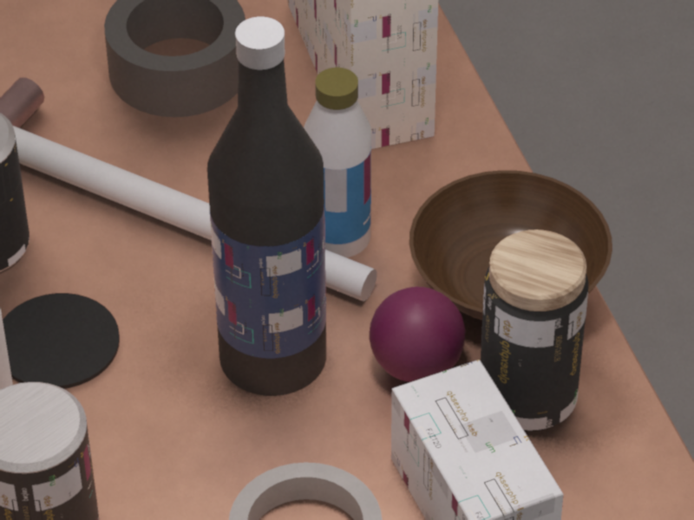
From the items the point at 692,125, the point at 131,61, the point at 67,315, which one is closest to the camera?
the point at 67,315

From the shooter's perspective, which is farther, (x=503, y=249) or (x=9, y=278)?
(x=9, y=278)

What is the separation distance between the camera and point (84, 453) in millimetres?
1524

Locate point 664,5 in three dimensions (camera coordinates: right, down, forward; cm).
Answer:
(40.6, -32.5, 307.6)

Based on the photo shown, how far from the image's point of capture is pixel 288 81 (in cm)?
190.1

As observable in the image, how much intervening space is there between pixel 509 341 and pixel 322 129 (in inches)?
8.44

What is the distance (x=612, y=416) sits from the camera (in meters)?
1.663

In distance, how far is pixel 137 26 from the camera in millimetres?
1905

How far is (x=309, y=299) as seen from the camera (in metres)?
1.622

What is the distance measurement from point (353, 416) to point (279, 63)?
0.951 ft

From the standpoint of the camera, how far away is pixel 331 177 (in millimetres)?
1707

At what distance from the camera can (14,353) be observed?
5.577ft

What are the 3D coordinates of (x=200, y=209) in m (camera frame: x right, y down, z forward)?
(-0.107, -0.037, 1.767)

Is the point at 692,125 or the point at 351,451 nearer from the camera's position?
the point at 351,451

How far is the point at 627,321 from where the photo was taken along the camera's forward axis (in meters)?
2.703

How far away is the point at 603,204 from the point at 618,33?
30.8cm

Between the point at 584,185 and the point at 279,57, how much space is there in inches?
55.23

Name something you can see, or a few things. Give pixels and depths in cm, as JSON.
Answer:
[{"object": "coaster", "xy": [60, 340], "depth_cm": 170.8}]
